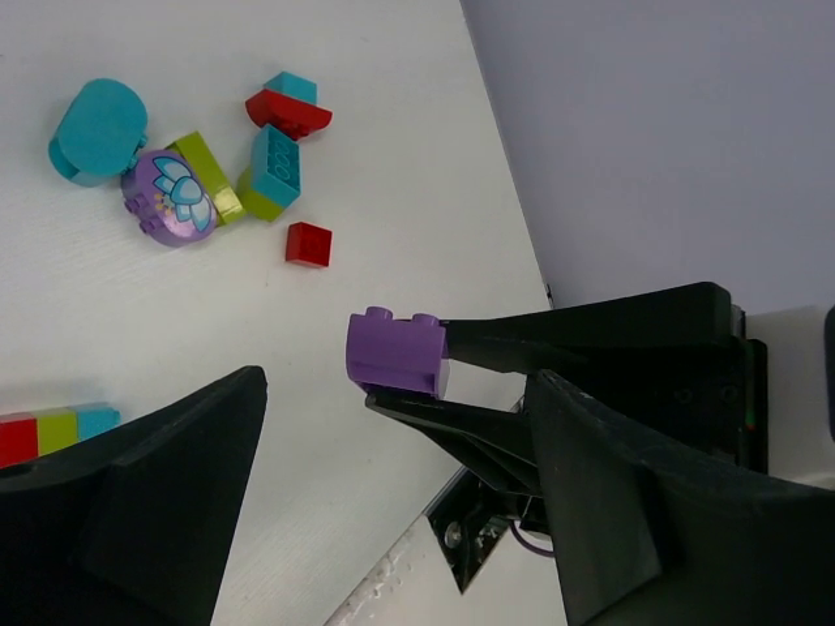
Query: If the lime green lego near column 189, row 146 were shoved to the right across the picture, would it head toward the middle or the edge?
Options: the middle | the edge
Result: the middle
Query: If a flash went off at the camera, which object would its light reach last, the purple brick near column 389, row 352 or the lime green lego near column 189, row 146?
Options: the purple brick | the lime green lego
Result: the lime green lego
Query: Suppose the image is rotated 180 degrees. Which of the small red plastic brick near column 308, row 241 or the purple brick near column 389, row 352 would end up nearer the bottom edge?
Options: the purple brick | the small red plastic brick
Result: the small red plastic brick
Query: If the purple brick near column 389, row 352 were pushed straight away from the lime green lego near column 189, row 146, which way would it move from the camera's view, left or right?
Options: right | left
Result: right
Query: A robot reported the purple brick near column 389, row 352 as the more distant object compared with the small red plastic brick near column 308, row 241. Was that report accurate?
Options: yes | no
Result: no
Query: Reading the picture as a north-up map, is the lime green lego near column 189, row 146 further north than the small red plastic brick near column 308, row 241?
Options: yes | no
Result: yes
